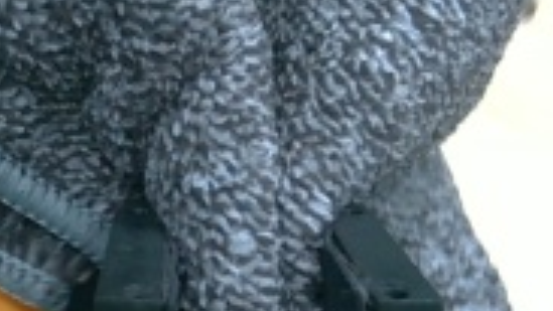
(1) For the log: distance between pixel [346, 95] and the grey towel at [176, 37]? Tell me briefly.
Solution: Somewhere around 2.3 centimetres.
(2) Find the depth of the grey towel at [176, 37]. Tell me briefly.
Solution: Around 7.9 centimetres.
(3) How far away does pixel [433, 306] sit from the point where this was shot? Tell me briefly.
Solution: The depth is 7.2 centimetres.
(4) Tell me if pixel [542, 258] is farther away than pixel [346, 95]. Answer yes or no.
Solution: Yes.
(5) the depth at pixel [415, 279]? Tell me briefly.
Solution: About 7.6 centimetres.
